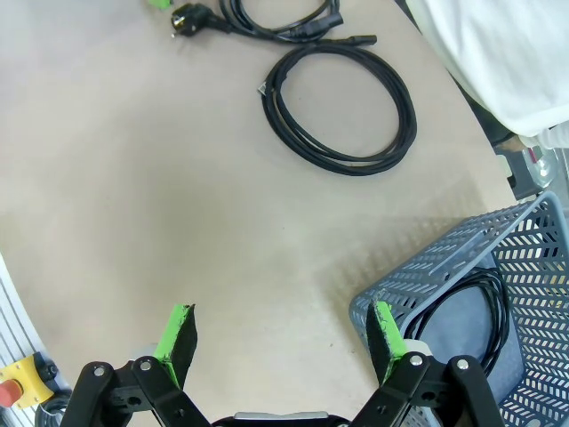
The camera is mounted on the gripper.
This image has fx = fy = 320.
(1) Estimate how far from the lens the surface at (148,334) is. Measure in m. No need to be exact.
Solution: 0.28 m
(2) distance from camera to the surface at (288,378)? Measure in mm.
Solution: 303 mm
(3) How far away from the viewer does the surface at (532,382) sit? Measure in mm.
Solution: 326 mm
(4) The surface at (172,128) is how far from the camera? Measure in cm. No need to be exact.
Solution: 30 cm
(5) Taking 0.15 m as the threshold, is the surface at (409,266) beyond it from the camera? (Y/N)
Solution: Y
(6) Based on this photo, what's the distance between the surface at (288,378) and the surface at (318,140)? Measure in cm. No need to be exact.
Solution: 25 cm
